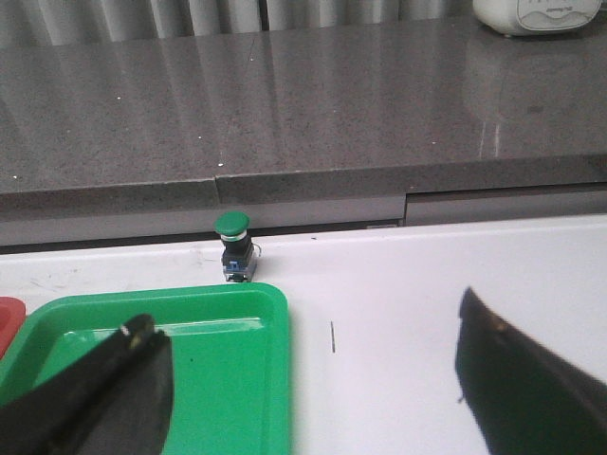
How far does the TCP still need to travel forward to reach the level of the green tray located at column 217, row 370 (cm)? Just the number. 25.4
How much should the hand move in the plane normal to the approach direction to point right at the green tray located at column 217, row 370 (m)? left: 0.081, then down: 0.211
